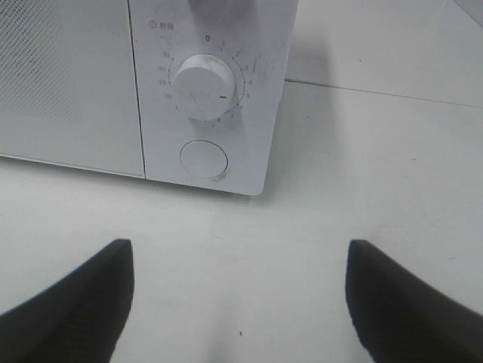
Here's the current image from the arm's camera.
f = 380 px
**Question:** In which horizontal direction in the image must the round button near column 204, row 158 be moved to line up with the gripper?
(a) left (b) right
**Answer:** b

**Question:** Does the gripper have to shift right to be in line with the microwave near column 153, row 90, which stays put?
(a) No (b) Yes
**Answer:** a

**Question:** Picture-wise, does getting the round button to the microwave near column 153, row 90 require moving it down or up?
(a) down (b) up
**Answer:** b

